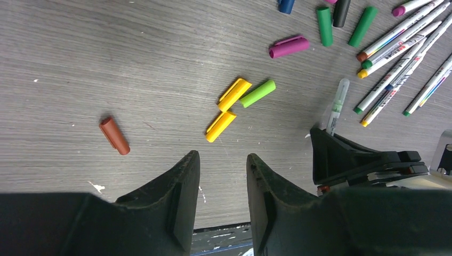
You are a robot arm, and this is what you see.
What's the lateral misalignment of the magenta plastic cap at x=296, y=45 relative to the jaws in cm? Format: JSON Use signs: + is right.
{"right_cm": 7.4}
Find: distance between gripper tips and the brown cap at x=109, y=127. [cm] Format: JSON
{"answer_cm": 12.0}
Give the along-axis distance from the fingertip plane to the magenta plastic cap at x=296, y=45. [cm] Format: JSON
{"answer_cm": 13.2}
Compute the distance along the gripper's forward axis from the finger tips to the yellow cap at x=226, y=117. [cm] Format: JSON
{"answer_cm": 9.0}
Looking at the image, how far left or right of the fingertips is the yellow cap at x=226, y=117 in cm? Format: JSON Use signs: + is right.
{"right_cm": 0.3}
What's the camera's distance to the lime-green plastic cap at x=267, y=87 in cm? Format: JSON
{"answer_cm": 25.0}
